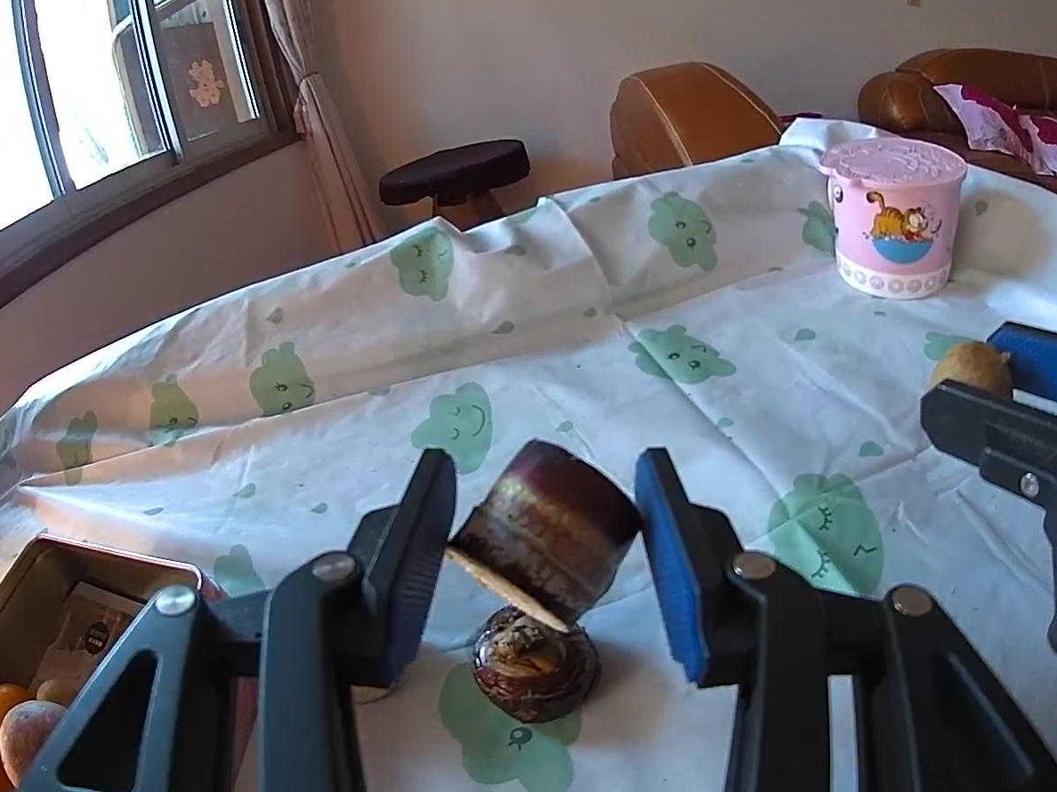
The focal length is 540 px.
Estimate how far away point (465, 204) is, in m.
2.017
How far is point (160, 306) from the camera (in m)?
1.245
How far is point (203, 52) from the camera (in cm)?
160.8
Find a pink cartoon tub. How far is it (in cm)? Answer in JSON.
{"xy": [893, 192], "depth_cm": 26.0}
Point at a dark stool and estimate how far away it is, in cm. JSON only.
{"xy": [458, 176], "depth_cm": 190.5}
